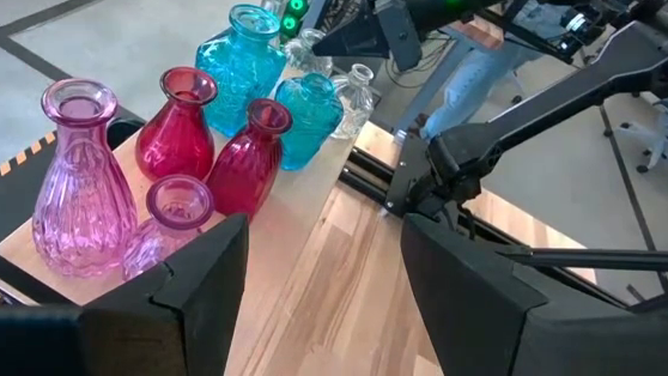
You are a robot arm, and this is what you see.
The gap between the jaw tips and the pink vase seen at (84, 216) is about 0.195 m.
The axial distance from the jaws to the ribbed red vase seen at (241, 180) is 0.197 m.
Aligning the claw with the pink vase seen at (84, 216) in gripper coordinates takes 0.143 m to the left and 0.058 m down.
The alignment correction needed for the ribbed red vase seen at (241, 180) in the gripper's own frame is 0.055 m to the left and 0.066 m down.
